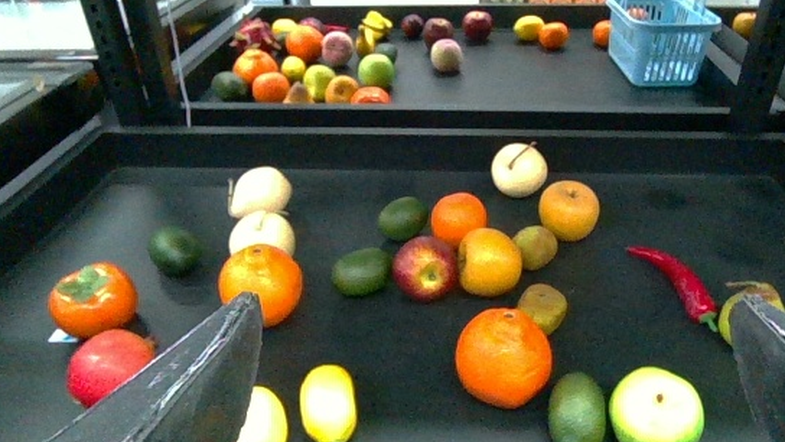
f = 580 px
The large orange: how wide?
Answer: I'd put it at 4 inches.
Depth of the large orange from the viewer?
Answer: Roughly 22 inches.
